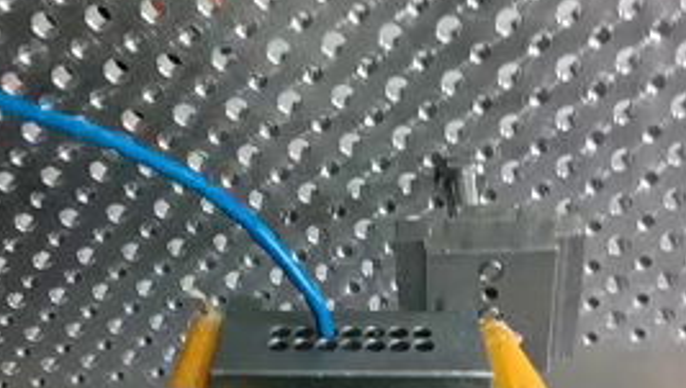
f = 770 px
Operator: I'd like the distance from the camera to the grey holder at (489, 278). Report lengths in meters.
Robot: 0.177 m.
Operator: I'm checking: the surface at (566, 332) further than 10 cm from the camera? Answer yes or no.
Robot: Yes.
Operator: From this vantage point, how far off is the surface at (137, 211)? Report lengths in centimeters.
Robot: 31.1 cm.
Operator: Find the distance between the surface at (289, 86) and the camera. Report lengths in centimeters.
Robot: 27.4 cm.
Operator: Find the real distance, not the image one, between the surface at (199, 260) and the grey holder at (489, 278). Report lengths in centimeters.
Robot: 17.3 cm.
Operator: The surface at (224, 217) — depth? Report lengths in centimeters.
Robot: 30.9 cm.
